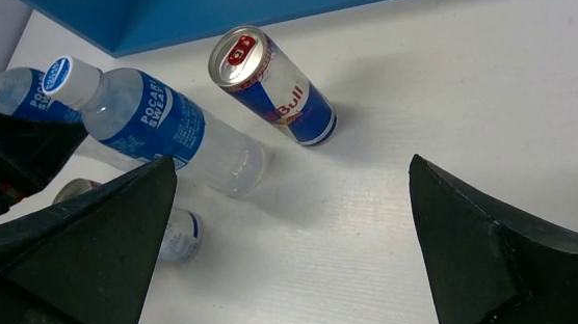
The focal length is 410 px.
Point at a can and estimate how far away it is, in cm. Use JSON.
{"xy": [251, 69], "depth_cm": 29.2}
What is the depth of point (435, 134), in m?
0.347
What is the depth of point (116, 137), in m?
0.289
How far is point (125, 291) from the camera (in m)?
0.110
